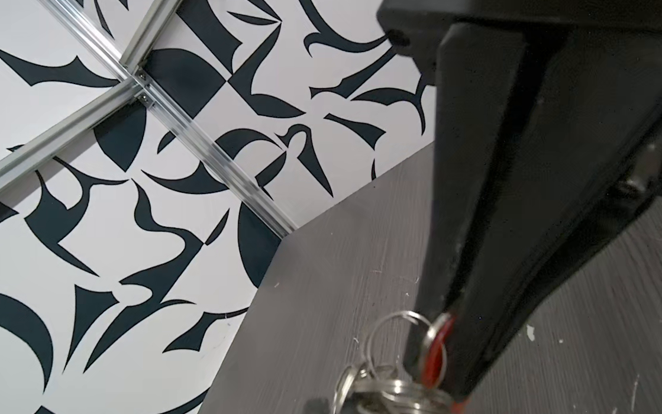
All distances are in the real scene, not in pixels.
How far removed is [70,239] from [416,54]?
647 millimetres

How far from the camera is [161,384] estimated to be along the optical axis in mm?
607

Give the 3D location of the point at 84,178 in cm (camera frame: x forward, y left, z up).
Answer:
(65.0, 40.7, 4.4)

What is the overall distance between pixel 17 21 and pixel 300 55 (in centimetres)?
49.1

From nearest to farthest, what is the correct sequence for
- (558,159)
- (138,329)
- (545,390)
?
(558,159) < (545,390) < (138,329)

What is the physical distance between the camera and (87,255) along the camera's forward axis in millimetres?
609

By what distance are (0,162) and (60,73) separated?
22.2 centimetres

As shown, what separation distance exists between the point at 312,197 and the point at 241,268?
0.204 meters

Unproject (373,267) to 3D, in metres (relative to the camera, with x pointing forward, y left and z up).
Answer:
(0.506, -0.054, -0.071)

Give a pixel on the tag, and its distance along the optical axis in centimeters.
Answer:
[433, 348], 9.2 centimeters

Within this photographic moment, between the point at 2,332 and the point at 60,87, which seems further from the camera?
the point at 60,87

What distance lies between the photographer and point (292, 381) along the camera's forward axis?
46.3 centimetres

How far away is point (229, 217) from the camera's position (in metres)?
0.838

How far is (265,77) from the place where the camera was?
72.1 cm

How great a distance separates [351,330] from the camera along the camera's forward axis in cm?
44.8

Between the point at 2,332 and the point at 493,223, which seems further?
the point at 2,332

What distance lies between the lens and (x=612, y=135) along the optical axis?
0.073 m

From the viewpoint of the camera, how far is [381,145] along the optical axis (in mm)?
739
